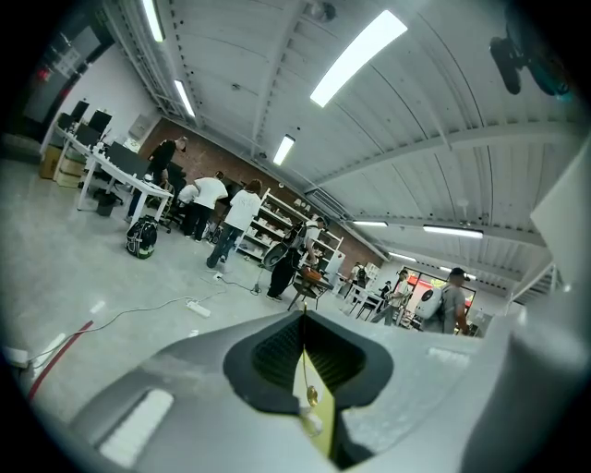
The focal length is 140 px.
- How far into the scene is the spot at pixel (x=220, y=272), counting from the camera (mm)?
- 2059 millimetres
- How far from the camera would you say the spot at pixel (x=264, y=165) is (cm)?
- 408.9 centimetres
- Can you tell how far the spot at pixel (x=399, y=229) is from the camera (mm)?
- 3674 millimetres
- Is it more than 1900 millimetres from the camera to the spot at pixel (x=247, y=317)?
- No
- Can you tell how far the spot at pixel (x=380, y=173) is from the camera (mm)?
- 2224 millimetres
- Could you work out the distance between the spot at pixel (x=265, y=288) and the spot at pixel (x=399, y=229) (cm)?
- 403.6 centimetres
